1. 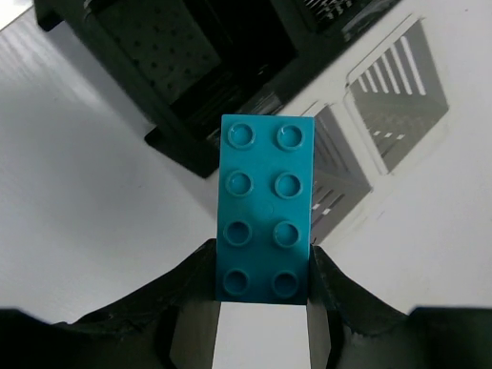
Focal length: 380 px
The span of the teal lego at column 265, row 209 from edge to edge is 3 centimeters.
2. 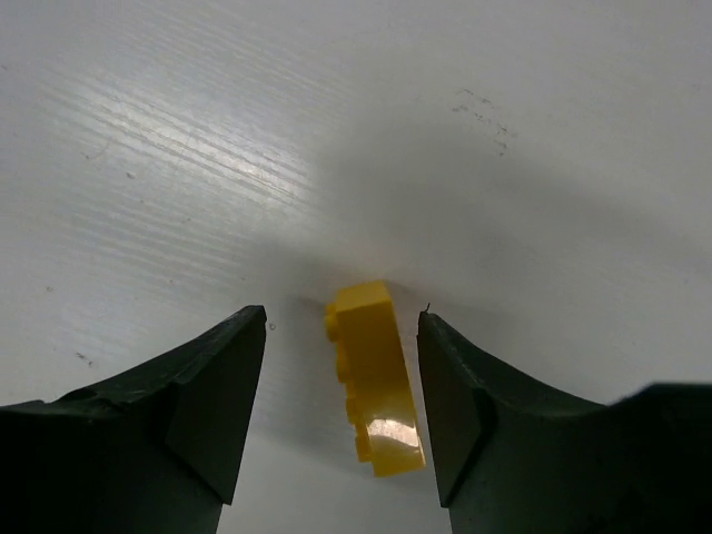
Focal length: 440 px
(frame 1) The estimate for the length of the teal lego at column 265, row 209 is 7 centimeters.
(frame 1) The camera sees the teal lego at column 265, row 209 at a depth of 13 centimeters.
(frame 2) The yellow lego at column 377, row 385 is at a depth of 15 centimeters.
